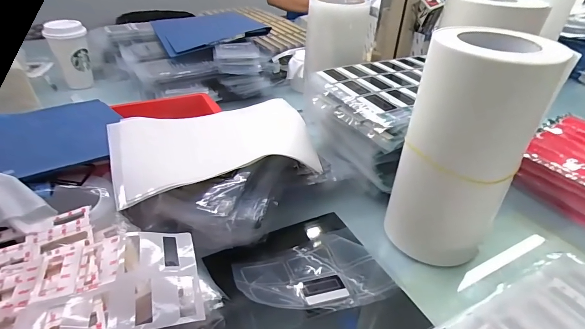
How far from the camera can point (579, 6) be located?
127.1 centimetres

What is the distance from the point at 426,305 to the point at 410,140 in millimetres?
201

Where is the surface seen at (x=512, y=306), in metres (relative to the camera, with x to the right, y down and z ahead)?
(0.230, 0.149, 0.364)

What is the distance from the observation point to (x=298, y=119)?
594 millimetres

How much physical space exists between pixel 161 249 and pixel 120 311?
0.246 feet

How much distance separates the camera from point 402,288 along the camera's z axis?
439 millimetres

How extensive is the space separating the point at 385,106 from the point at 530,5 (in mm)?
457

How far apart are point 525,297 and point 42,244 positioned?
52.1cm

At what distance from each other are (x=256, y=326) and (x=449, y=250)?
27.1cm

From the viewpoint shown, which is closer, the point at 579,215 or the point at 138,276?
the point at 138,276

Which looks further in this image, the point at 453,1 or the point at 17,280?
the point at 453,1

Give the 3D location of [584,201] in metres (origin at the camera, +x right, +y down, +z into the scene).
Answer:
(0.442, 0.056, 0.528)

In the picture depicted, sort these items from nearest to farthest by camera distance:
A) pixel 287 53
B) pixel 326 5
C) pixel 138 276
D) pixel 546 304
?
pixel 138 276, pixel 546 304, pixel 326 5, pixel 287 53

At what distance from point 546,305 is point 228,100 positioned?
72.9 cm

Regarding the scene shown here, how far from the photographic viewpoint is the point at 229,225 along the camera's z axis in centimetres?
41.1

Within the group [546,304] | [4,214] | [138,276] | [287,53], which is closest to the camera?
[138,276]

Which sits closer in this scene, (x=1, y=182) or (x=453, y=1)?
(x=1, y=182)

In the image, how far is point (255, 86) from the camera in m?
0.86

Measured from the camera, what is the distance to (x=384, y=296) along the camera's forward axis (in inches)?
16.81

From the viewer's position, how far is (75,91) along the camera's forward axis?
97.0 centimetres

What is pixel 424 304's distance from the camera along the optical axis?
421mm

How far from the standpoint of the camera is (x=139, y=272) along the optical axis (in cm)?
32.7

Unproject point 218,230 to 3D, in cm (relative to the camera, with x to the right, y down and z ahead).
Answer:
(-8.8, 7.8, 41.5)
